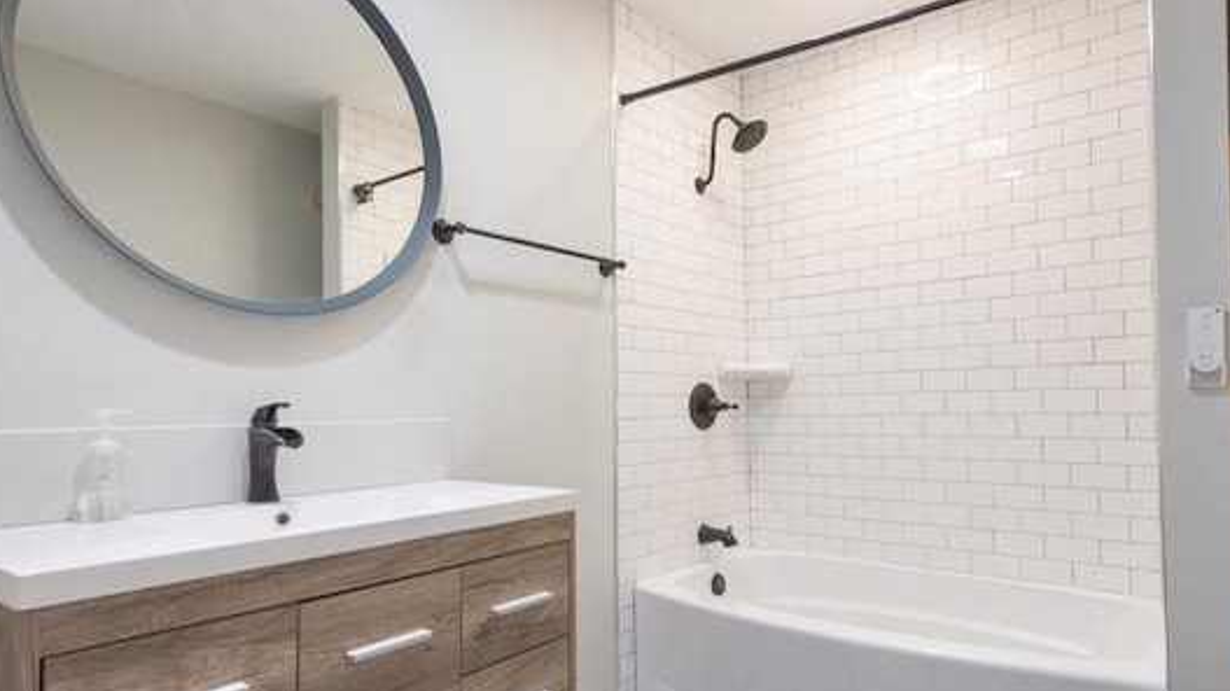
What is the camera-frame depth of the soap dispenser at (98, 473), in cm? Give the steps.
Edge pixels: (101, 409), (101, 521)
Actual span parallel to the image plane ≈ 20.3 cm
Span in pixels = 521 - 409 = 112 px
Focal length ≈ 710 px
Distance = focal length × actual span / span in pixels = 710 × 20.3 / 112 = 128.7 cm
